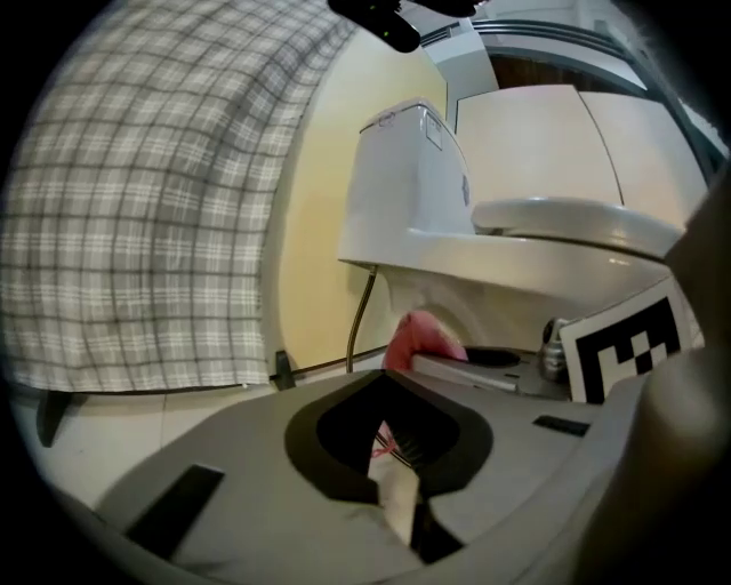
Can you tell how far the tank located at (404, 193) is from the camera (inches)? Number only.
8.7
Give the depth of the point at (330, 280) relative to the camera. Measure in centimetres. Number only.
43.2
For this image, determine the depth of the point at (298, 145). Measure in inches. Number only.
11.6
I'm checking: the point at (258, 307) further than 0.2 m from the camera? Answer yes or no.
yes
